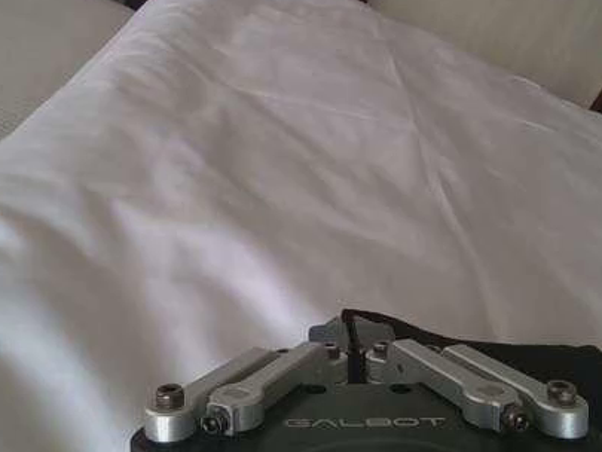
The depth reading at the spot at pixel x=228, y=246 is 311 mm.
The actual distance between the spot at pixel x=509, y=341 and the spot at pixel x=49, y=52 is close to 800 mm.
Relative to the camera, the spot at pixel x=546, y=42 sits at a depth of 3225 mm.
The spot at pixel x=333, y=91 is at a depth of 616 mm.
